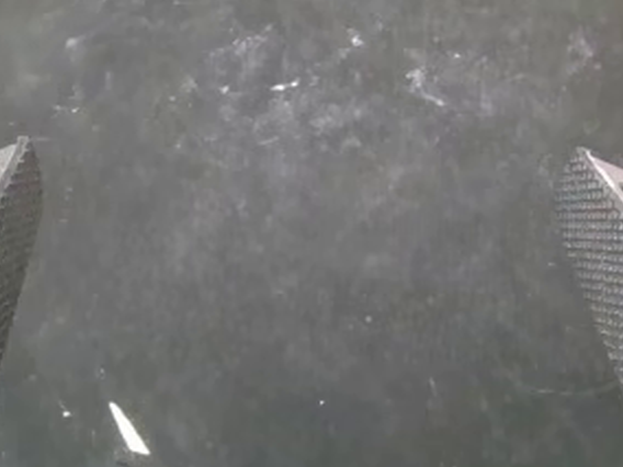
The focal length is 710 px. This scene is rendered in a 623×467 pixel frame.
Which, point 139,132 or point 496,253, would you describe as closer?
point 496,253

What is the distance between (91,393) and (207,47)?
0.510 feet

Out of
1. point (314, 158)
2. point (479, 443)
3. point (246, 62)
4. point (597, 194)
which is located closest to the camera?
point (597, 194)

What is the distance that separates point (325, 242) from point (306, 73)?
0.254 feet

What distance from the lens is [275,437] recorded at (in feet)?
0.792

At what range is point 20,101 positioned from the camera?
315 millimetres

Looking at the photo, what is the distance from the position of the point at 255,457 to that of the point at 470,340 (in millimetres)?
81

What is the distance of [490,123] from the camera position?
0.276 m

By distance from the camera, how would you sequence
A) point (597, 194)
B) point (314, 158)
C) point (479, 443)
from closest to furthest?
point (597, 194)
point (479, 443)
point (314, 158)

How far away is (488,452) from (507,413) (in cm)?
1.4

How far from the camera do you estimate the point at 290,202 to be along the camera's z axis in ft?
0.903

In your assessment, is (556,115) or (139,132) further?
(139,132)

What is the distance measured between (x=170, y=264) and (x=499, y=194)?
0.125 meters

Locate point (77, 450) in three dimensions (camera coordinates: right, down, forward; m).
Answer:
(-0.083, 0.077, 0.249)

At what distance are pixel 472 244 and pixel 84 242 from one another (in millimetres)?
150

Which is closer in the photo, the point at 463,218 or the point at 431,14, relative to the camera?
the point at 463,218

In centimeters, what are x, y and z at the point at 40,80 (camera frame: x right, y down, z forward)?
(-12.6, -7.2, 31.9)

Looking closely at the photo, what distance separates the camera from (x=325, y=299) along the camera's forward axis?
0.258 m

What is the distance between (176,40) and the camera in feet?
1.036

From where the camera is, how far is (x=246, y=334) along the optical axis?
0.257 meters

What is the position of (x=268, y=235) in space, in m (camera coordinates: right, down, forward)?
(-0.017, 0.001, 0.271)

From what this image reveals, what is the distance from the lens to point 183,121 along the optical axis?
0.977 ft

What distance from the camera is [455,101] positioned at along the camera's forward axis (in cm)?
28.3
